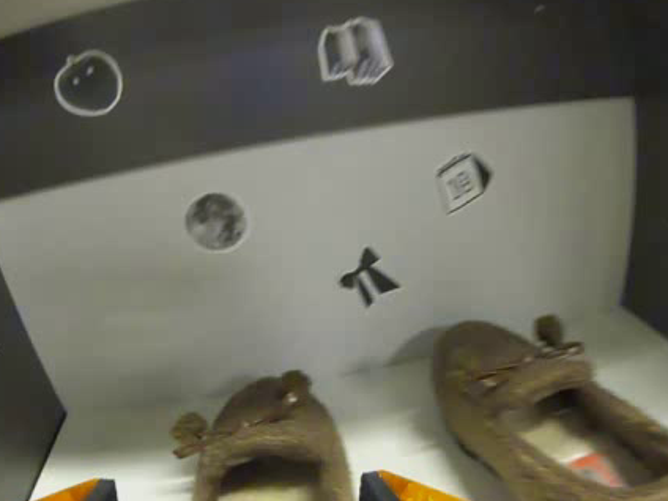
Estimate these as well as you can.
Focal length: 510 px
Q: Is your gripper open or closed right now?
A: My gripper is open.
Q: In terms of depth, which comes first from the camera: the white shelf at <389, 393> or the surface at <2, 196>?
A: The surface at <2, 196>
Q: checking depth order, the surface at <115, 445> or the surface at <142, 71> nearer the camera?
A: The surface at <142, 71>
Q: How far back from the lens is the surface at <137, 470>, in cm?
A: 28.3 cm
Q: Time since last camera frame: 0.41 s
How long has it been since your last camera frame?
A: It has been 0.41 s since my last camera frame.
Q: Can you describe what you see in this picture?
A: A pair of brown slip-on shoes with bow-like ties sits on a white surface, in front of a white and dark panel with small stickers of a moon, a bow, a book and other shapes, with two orange-tipped gripper fingers at the bottom edge.
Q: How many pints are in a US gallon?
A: 8 pints
